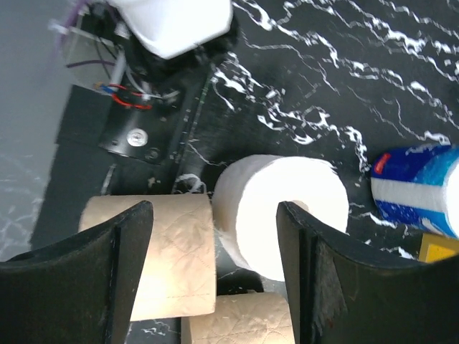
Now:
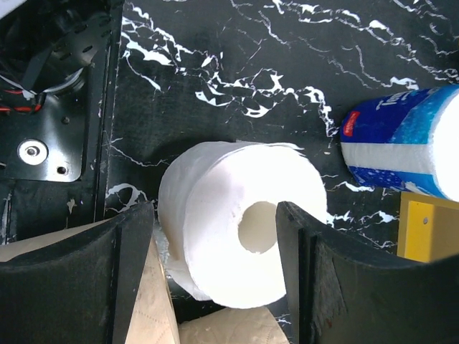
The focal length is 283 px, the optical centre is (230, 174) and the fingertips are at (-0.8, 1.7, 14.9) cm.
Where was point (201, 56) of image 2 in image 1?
[267, 89]
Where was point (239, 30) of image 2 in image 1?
[300, 75]
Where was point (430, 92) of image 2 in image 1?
[453, 145]
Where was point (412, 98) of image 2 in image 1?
[437, 149]
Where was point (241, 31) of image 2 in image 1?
[301, 75]
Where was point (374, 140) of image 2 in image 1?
[399, 178]
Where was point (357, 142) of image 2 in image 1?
[384, 178]
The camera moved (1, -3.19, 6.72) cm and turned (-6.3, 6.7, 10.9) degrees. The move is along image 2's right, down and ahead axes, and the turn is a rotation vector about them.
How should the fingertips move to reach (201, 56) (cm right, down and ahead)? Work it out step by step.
Same point in image 1: (267, 89)
Lens distortion: small, but the parallax is too slight for a reliable depth
Depth: about 26.3 cm
Right of the camera = (x - centre x) * depth / focal length = (201 - 230) * 26.3 / 283 = -2.7 cm
Down from the camera = (y - centre y) * depth / focal length = (56 - 174) * 26.3 / 283 = -11.0 cm
From the fingertips = (right, down, depth) - fingertips = (-2.7, -11.0, 26.3) - (-0.8, 1.7, 14.9) = (-1.9, -12.7, 11.4) cm
Between the fingers? no
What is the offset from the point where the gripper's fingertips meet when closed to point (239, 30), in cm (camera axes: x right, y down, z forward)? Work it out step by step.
Same point in image 1: (300, 75)
Lens distortion: small
With the camera's turn undone = (300, 75) rotated by (6.3, -6.7, -10.9) degrees = (245, 32)
Shift in x = 245 - 239 = 6 px, too small to triangulate
Depth: about 27.4 cm
Right of the camera: about 0.9 cm
Down from the camera: about -14.1 cm
From the fingertips = (right, down, depth) - fingertips = (0.9, -14.1, 27.4) - (-0.8, 1.7, 14.9) = (1.7, -15.8, 12.5) cm
Between the fingers? no
